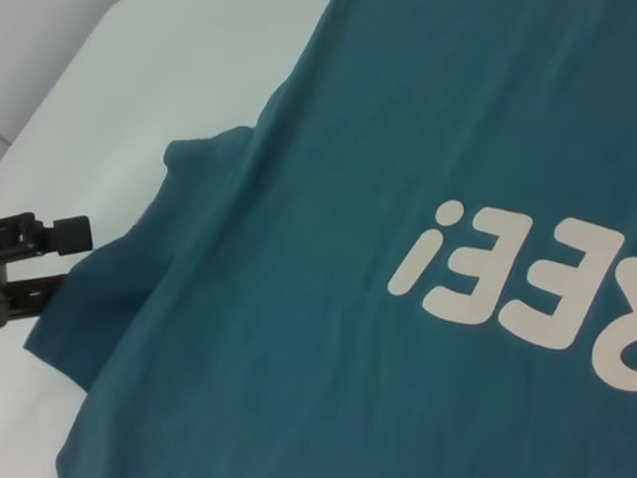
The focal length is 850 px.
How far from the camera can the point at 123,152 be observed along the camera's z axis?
0.625 meters

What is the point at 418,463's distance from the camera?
33.2 centimetres

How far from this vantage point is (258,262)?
453mm

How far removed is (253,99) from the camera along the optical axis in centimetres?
55.0

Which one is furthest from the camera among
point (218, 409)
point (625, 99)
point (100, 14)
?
point (100, 14)

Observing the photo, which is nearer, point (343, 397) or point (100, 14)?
point (343, 397)

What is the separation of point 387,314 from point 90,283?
20.5cm

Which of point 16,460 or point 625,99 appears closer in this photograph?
point 625,99

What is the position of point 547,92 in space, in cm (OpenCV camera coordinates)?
(10.5, -6.7, 38.9)

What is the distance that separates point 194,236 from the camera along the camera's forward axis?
48.9cm

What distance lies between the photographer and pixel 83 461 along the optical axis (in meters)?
0.452

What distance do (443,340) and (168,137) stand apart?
0.309 metres

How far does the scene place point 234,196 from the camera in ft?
1.602

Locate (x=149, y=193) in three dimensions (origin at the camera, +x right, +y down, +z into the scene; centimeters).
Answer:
(-11.3, -3.1, 56.8)

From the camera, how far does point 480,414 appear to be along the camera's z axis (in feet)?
1.069

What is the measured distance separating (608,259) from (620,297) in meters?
0.018

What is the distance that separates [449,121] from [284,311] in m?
0.124

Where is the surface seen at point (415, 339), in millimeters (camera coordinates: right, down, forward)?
(41, 43, 363)

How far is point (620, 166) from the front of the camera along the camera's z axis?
1.124 feet

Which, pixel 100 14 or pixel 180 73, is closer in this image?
pixel 180 73

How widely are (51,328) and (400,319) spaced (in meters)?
0.232

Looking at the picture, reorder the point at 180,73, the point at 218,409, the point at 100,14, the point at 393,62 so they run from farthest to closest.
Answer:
the point at 100,14 > the point at 180,73 > the point at 393,62 > the point at 218,409

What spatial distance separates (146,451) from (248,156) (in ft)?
0.567
